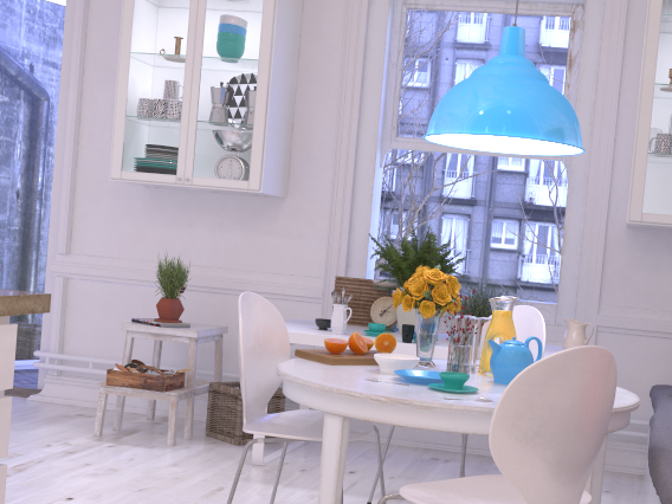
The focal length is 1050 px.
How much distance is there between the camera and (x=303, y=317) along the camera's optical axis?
565cm

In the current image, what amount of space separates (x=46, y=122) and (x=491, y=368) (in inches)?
182

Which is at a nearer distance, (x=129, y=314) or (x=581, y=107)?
(x=581, y=107)

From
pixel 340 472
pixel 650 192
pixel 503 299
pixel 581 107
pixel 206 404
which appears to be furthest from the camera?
pixel 206 404

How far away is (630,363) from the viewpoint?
17.0ft

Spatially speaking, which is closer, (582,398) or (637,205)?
(582,398)

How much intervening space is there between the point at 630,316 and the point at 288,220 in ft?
6.14

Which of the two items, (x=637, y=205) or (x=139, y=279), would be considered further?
(x=139, y=279)

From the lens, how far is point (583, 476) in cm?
240

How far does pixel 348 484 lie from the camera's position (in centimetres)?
446

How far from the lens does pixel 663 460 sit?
9.64 feet

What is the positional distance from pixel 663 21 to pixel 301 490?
8.77 ft

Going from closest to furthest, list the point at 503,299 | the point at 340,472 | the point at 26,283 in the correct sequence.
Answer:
the point at 340,472 < the point at 503,299 < the point at 26,283

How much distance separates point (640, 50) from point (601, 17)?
269 millimetres

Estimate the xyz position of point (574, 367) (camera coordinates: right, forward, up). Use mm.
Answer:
(531, 2296, -257)

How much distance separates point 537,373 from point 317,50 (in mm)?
3677

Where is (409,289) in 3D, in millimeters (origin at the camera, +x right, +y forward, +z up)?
(248, 3507, -125)

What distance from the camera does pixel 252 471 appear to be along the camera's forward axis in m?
4.59

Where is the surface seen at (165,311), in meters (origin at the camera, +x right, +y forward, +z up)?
(-0.84, 5.30, -0.30)

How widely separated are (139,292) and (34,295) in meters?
3.43

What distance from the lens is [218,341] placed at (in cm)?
553

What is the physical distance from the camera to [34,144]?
6.99 meters

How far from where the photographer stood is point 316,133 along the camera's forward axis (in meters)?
5.64
